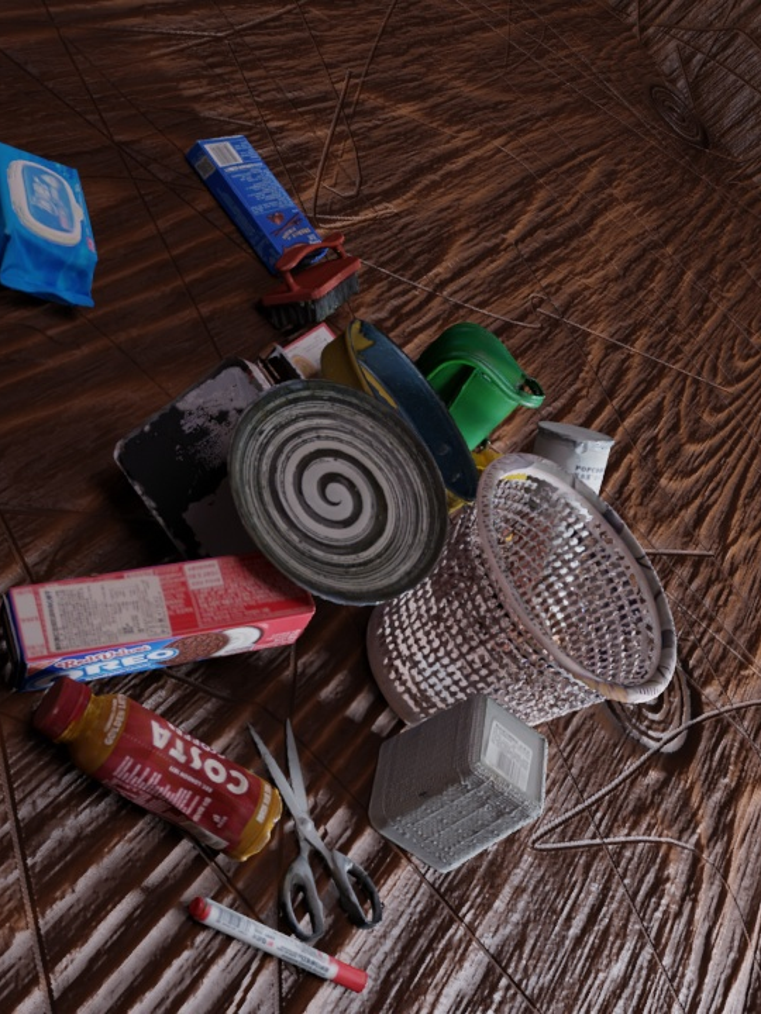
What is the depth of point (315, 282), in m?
1.276
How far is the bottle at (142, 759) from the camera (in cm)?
86.5
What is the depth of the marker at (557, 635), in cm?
130.2
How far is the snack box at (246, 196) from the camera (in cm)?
135.4
